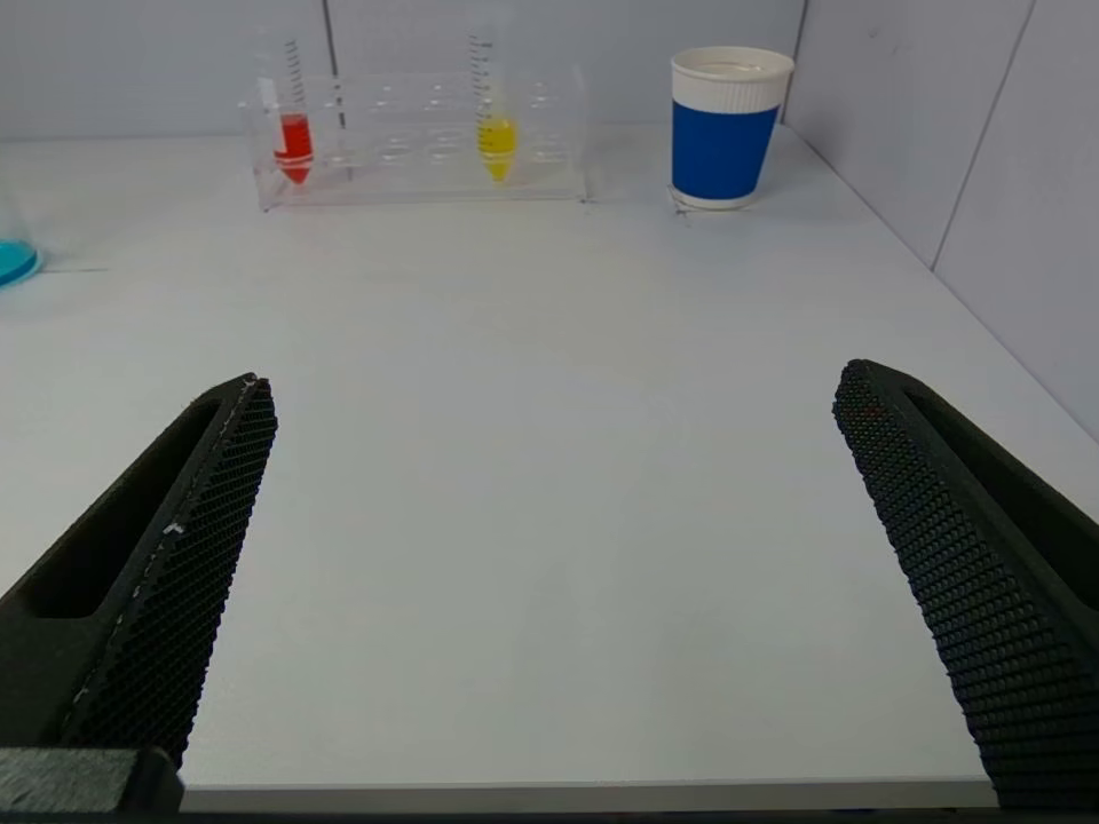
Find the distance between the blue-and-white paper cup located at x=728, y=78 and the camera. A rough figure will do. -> 45 cm.
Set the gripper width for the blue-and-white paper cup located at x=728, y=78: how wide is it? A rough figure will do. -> 6 cm.
